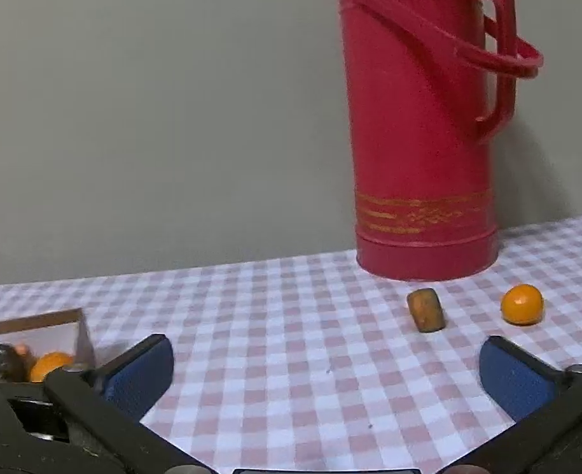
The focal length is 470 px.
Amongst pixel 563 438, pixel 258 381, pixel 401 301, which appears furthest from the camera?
pixel 401 301

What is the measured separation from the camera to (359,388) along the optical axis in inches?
11.60

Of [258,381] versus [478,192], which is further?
[478,192]

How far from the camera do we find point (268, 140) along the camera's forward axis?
0.558 m

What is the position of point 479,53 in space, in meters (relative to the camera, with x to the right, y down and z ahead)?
(0.146, -0.143, 0.330)

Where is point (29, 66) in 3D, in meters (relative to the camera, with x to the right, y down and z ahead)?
(-0.345, -0.216, 0.523)

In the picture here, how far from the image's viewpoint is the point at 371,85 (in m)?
0.420

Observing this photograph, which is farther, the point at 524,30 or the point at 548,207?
the point at 548,207

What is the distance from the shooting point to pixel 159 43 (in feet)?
1.718

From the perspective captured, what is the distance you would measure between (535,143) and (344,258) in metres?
0.305

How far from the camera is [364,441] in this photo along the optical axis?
0.245 metres

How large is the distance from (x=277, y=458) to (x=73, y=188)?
0.464 meters

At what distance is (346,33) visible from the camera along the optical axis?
0.435 meters

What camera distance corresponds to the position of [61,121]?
54.4 centimetres

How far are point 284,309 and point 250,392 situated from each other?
0.415 feet

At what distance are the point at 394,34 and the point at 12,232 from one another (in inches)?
21.46

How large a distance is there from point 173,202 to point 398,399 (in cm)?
39.3

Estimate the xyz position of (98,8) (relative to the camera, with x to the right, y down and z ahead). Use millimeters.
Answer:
(-246, -280, 508)

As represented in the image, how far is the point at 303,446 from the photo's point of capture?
246 millimetres

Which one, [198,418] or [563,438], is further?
[198,418]

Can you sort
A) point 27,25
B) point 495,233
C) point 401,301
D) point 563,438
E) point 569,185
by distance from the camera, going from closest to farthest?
point 563,438 < point 401,301 < point 495,233 < point 27,25 < point 569,185

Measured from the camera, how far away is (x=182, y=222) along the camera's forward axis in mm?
583

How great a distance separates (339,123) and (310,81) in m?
0.062
